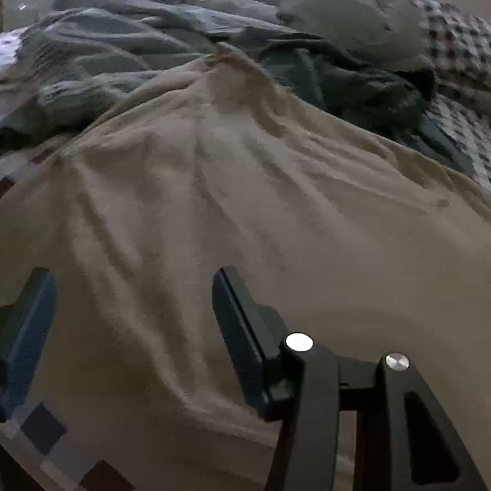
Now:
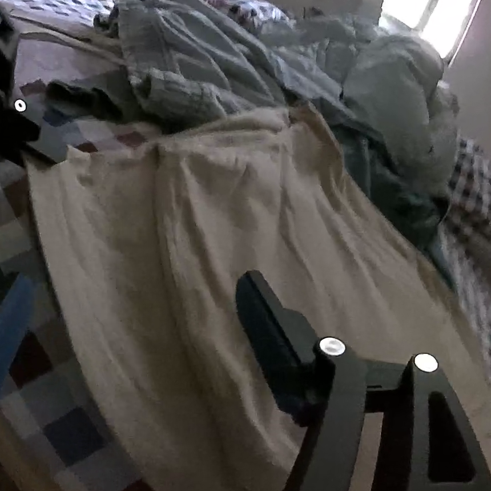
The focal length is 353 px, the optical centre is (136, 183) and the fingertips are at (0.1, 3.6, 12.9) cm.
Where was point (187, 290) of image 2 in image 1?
[94, 276]
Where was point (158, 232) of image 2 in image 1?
[66, 232]
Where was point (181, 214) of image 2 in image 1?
[83, 210]
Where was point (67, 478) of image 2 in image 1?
[51, 468]
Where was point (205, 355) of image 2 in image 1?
[117, 331]
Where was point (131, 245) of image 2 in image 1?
[47, 252]
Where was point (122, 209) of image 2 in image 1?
[36, 223]
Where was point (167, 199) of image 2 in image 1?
[69, 201]
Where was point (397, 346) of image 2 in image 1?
[360, 256]
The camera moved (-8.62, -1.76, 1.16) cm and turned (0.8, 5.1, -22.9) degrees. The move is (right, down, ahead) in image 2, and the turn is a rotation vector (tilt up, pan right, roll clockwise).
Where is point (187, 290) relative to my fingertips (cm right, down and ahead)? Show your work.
Same point in image 1: (94, 276)
Lens distortion: small
Without the rotation = (94, 276) rotated by (-0.8, -5.1, 22.9) degrees = (27, 252)
Shift in x = 27 − 187 = -160 px
Pixels from centre = 27 − 136 = -109 px
Depth = (focal length × move right − pixels from centre × move ahead) / shift = (353 × (-8.62) − (-109) × 1.16) / (-160) = (-3042.86 − (-126.44)) / (-160) = -2916.42 / (-160) = 18.2 cm
Right of the camera ≈ 2.7 cm
Down from the camera ≈ 5.8 cm
Offset = (right, down, depth) − fingertips = (2.7, 5.8, 18.2) − (0.1, 3.6, 12.9) = (2.6, 2.2, 5.3) cm
If I closed now, would that point be between the fingertips? no
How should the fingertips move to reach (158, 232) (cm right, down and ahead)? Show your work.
Same point in image 1: (66, 232)
Lens distortion: small
Without the rotation = (66, 232) rotated by (-0.8, -5.1, 22.9) degrees = (18, 200)
Shift in x = 18 − 158 = -140 px
Pixels from centre = 18 − 136 = -118 px
Depth = (focal length × move right − pixels from centre × move ahead) / shift = (353 × (-8.62) − (-118) × 1.16) / (-140) = (-3042.86 − (-136.88)) / (-140) = -2905.98 / (-140) = 20.8 cm
Right of the camera = (x − centre x) × depth / focal length = (158 − 136) × 20.8 / 353 = 1.3 cm
Down from the camera = (y − centre y) × depth / focal length = (232 − 183) × 20.8 / 353 = 2.9 cm
Offset = (right, down, depth) − fingertips = (1.3, 2.9, 20.8) − (0.1, 3.6, 12.9) = (1.2, -0.7, 7.9) cm
If I closed now, would that point be between the fingertips? no
